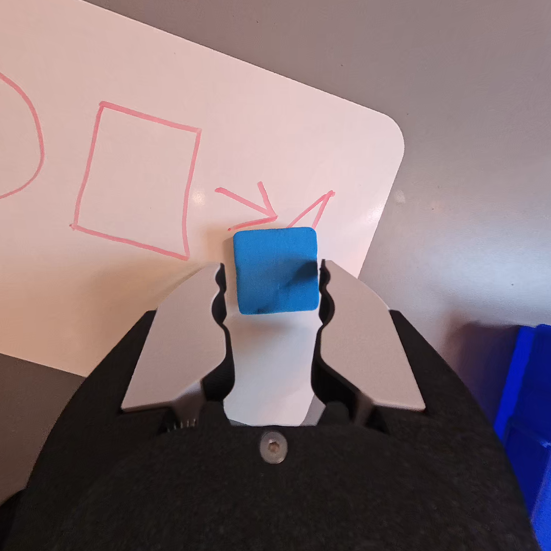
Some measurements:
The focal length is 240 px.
1. Which one's further back, the surface at (229, 245) or the surface at (328, 538)?
surface at (229, 245)
2. Are the camera and the surface at (40, 127) separated by more than 2.8 in?
Yes
3. Give the depth of the surface at (204, 61) relative to the camera. In inches, please. A rough figure will do. Number only.
6
